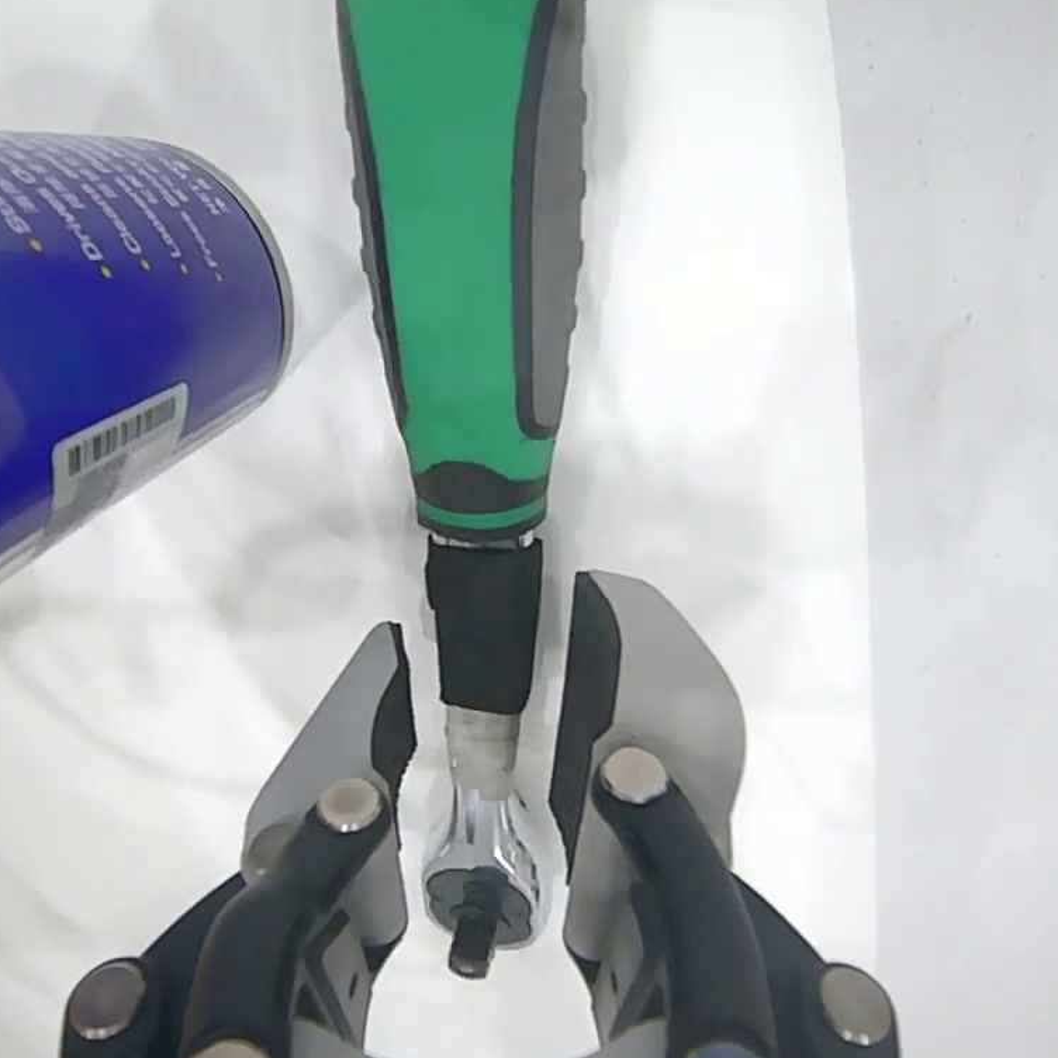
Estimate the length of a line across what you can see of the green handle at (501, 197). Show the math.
Actual size ≈ 2.4 cm
Endpoints: (356, 197), (580, 197)
Size in pixels = 580 − 356 = 224 px
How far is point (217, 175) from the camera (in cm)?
9.8
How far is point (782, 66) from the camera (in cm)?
8.3
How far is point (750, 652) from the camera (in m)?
0.136
